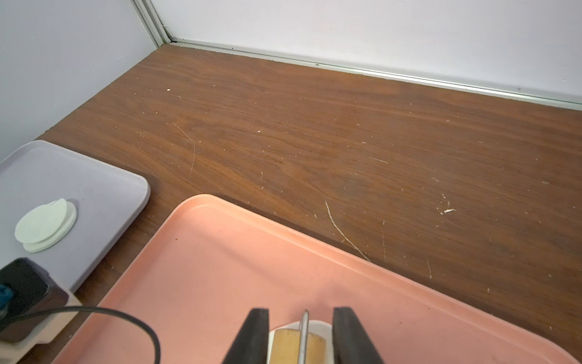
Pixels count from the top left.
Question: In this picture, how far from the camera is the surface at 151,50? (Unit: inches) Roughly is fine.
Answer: ~25 inches

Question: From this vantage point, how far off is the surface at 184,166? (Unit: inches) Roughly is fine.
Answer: ~14 inches

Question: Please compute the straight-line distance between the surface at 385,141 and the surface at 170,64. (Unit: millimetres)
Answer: ~478 millimetres

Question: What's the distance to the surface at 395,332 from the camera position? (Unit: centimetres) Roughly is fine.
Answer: ~21 centimetres

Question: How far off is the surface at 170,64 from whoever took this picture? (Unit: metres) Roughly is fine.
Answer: ~0.55 metres

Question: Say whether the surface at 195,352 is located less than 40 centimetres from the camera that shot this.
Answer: yes

